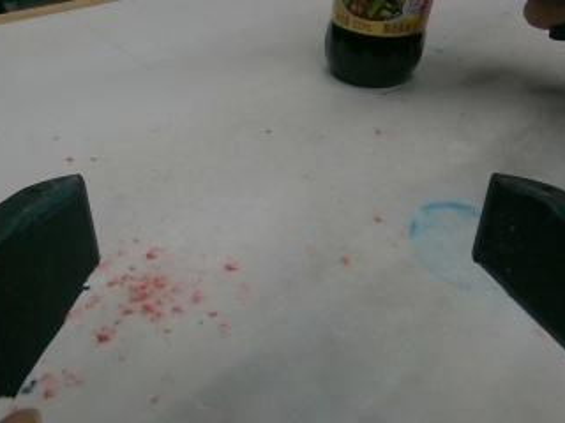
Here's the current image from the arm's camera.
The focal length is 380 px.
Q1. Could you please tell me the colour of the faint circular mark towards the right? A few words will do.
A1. Light blue

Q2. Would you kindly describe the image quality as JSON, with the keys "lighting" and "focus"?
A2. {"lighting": "dim and greyish", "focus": "slightly soft"}

Q3. Distance of the bottle @ column 376, row 41 from the lens?
A3. 234 mm

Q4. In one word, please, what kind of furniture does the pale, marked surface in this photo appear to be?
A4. Table

